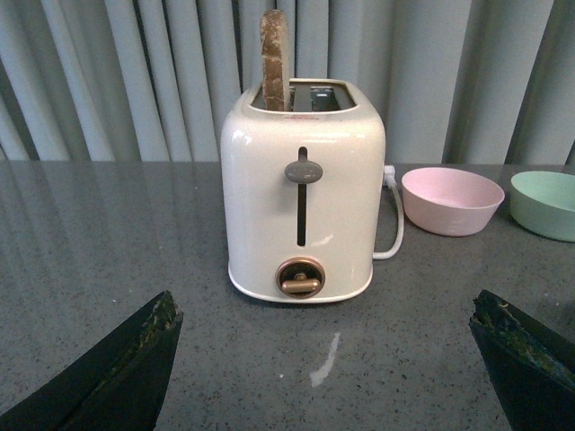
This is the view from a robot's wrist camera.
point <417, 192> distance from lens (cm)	49
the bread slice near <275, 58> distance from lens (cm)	30
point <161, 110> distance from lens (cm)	62
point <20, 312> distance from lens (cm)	32
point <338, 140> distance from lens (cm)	25
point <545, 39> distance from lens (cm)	54
